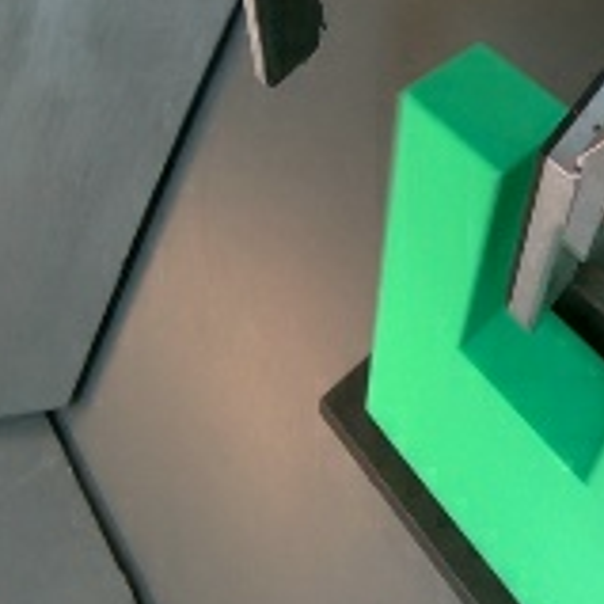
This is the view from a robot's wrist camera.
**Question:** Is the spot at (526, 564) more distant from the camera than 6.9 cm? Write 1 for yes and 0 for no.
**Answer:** 1

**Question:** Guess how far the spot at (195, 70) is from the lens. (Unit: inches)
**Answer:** 11.9 in

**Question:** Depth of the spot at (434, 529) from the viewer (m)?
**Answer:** 0.188 m

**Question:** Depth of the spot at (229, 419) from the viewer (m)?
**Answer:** 0.291 m

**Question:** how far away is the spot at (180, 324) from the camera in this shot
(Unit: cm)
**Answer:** 31.5 cm

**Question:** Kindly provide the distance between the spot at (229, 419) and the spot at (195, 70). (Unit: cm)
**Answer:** 13.2 cm

